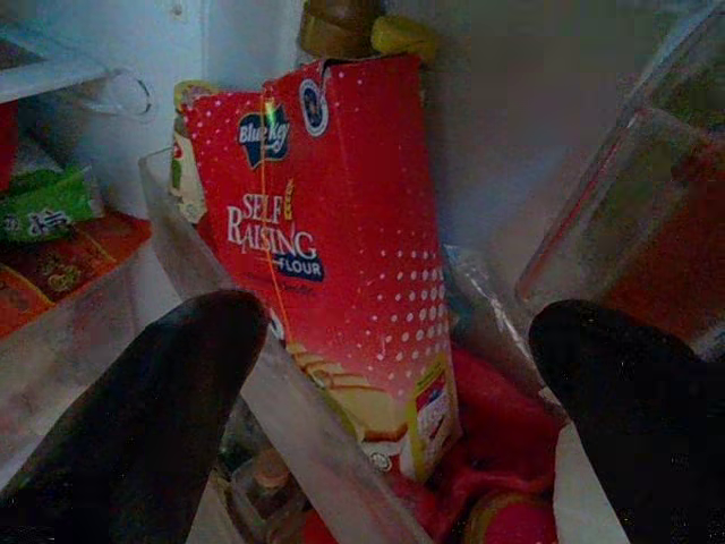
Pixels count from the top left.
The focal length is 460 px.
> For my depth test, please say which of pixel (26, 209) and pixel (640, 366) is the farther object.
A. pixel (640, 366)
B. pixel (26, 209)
B. pixel (26, 209)
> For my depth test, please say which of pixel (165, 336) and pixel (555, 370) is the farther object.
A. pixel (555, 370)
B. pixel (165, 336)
A. pixel (555, 370)
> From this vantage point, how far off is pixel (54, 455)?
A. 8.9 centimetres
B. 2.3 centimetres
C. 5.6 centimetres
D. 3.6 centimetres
C. 5.6 centimetres
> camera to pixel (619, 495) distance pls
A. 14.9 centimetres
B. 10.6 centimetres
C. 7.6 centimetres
C. 7.6 centimetres
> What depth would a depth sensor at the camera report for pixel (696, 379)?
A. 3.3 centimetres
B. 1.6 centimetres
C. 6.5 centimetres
C. 6.5 centimetres
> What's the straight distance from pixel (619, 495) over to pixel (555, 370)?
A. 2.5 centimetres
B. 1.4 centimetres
A. 2.5 centimetres
